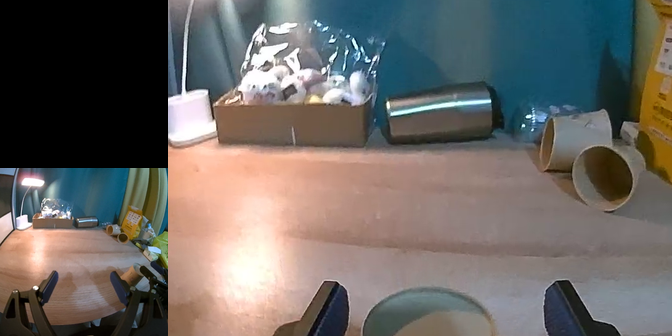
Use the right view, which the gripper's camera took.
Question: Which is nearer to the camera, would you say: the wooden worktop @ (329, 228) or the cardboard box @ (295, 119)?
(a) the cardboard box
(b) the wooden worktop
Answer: (b) the wooden worktop

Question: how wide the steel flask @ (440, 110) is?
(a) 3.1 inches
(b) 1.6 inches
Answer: (a) 3.1 inches

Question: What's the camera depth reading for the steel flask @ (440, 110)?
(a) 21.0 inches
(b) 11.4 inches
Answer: (a) 21.0 inches

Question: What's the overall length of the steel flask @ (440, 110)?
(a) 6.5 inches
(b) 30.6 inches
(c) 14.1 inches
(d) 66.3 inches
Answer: (a) 6.5 inches

